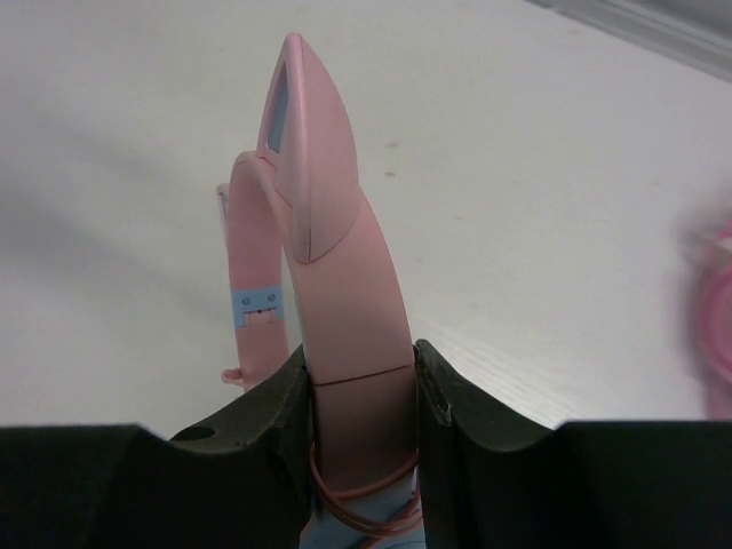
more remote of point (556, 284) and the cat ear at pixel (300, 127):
Point (556, 284)
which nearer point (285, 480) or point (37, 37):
Point (285, 480)
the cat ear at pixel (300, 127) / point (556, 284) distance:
0.303 m
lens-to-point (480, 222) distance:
0.370 m
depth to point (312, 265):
0.116 m
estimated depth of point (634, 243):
0.360 m
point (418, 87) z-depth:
0.394 m
